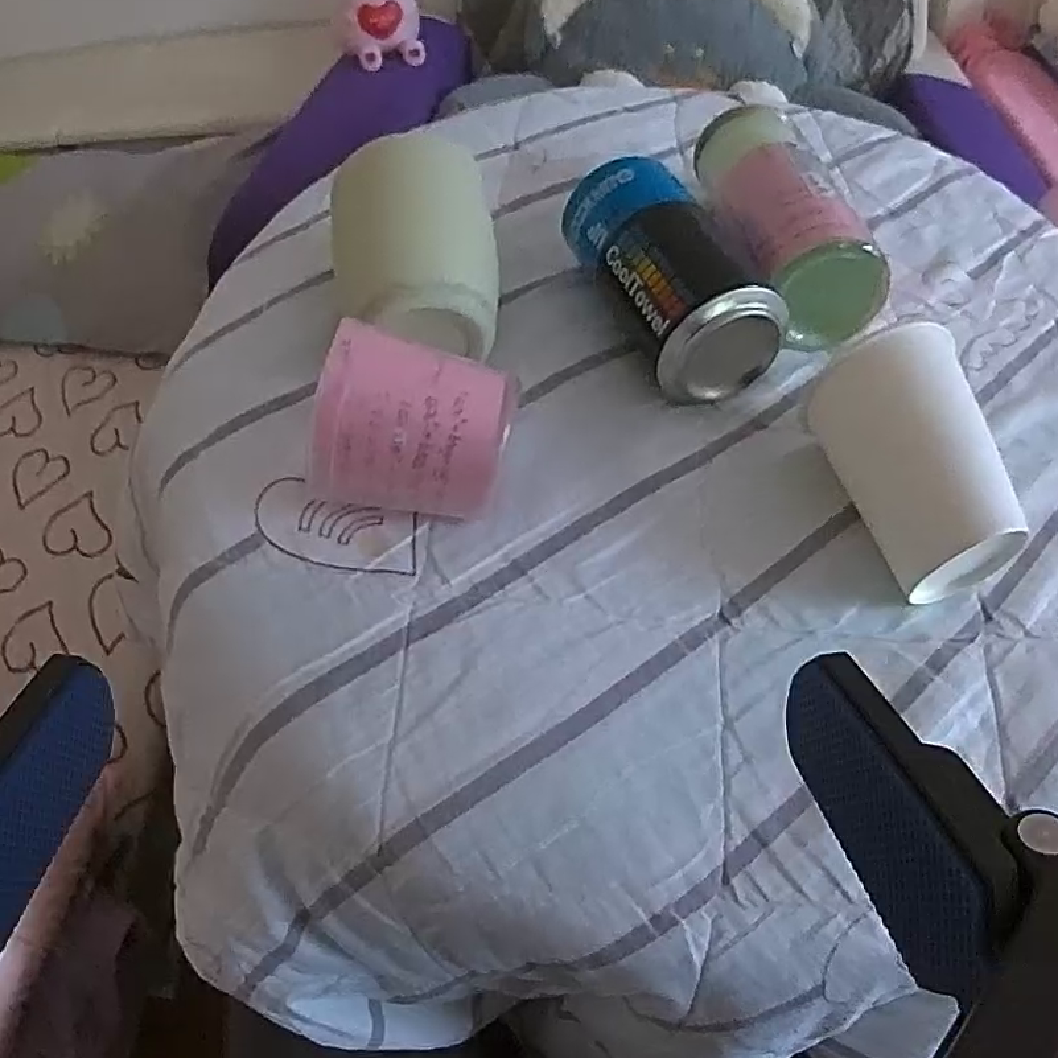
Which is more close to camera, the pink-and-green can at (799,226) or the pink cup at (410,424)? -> The pink cup is closer to the camera.
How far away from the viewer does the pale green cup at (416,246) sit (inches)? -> Maybe 13.1 in.
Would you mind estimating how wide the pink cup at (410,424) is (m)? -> Somewhere near 0.066 m.
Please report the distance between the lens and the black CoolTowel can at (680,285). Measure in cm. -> The black CoolTowel can at (680,285) sits about 31.3 cm away.
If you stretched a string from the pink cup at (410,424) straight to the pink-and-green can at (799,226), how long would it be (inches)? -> Looks like 7.9 in.
